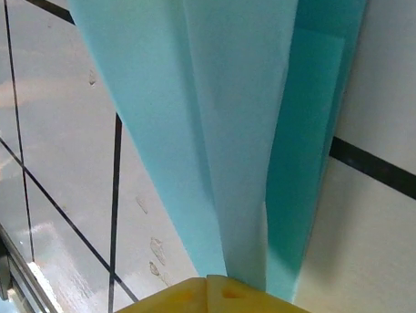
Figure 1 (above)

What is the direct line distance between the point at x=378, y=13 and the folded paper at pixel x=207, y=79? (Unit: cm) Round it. approx. 3 centimeters
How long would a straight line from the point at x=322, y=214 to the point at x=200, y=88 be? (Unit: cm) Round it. approx. 4 centimeters
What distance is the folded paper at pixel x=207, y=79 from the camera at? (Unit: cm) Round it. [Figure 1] approx. 8 centimeters
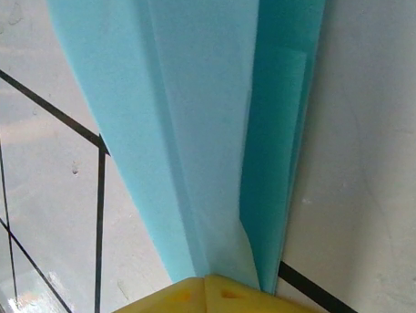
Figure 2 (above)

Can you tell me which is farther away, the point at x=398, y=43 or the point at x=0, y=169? the point at x=0, y=169
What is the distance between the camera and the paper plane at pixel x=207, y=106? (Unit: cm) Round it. approx. 8 centimeters
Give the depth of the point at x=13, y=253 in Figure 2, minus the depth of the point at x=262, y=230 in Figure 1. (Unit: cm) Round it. 13 centimeters
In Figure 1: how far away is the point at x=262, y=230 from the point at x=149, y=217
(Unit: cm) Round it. approx. 5 centimeters
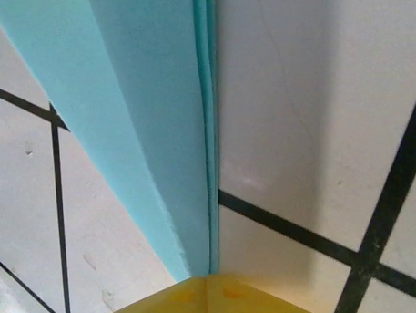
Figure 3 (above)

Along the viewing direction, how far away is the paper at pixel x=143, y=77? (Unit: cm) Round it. approx. 9 centimeters
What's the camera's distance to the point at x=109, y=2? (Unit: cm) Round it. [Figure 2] approx. 9 centimeters
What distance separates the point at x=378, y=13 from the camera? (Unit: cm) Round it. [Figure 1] approx. 6 centimeters
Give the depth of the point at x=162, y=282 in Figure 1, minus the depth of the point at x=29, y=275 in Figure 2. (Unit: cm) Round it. -8 centimeters
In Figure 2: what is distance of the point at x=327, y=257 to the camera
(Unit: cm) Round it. approx. 7 centimeters
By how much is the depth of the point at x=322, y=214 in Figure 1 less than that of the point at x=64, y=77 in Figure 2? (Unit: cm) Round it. 5 centimeters
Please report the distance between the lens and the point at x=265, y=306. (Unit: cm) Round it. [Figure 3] approx. 7 centimeters
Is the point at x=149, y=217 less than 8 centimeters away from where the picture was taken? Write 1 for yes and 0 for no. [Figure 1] 0
